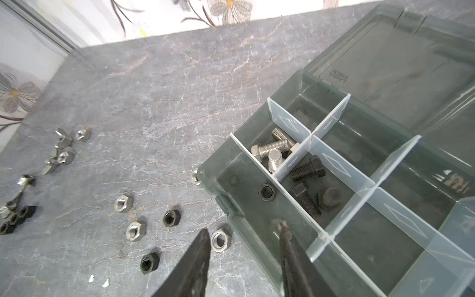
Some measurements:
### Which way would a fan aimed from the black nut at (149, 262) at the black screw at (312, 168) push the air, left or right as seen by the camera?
right

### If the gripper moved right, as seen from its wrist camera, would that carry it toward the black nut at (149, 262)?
no

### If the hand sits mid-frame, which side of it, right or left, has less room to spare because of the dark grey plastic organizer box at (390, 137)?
right

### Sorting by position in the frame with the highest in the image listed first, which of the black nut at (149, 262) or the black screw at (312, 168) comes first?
the black screw

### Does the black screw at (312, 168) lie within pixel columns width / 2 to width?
yes

